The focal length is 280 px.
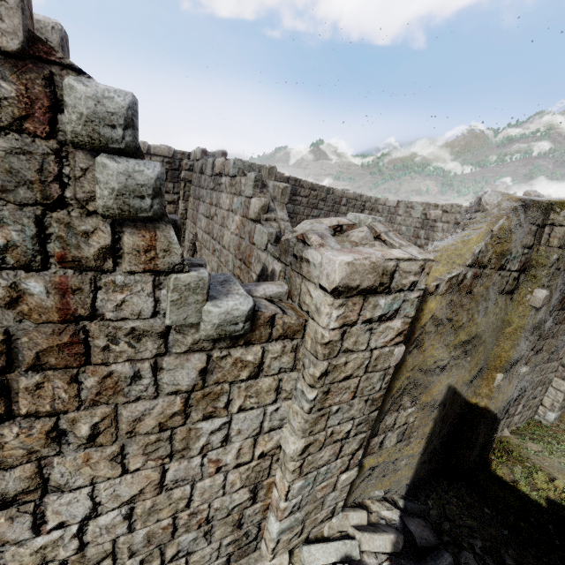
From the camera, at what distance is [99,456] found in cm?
251

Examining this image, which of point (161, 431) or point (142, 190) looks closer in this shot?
point (142, 190)

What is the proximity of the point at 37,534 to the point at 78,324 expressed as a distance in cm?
205

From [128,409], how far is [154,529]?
5.57 ft

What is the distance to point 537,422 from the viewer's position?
8797 mm

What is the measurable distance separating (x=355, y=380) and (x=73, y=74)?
358cm

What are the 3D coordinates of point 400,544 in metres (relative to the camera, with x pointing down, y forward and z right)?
(4.23, 4.56, 1.90)

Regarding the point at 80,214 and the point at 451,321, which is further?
the point at 451,321

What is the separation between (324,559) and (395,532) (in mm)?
1388

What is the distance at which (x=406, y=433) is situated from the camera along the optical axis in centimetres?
518

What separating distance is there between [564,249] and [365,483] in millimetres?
5387

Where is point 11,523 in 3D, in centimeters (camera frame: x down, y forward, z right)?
(200, 235, -225)

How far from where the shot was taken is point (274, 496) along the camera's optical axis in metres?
3.80

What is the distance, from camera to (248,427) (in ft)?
10.5

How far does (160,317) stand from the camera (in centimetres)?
233

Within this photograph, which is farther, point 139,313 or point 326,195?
point 326,195

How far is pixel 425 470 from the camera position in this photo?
6.00 meters

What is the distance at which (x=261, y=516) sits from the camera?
3941 mm

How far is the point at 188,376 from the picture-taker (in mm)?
2643

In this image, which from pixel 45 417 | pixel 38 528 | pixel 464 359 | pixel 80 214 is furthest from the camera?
pixel 464 359

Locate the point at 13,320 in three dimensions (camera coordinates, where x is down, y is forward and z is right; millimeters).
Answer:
(253, 1901, -1809)

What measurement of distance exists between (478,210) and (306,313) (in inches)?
135

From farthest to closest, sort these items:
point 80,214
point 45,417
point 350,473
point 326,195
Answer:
point 326,195, point 350,473, point 45,417, point 80,214
